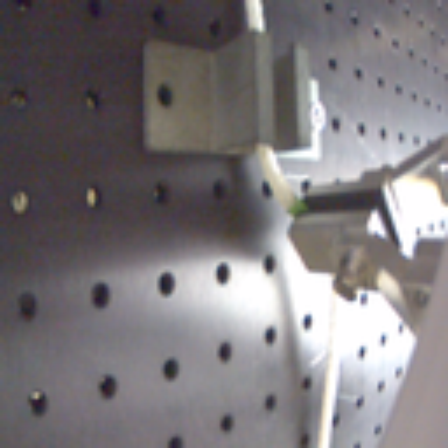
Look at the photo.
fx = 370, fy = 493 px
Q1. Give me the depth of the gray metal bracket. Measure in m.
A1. That's 0.125 m.

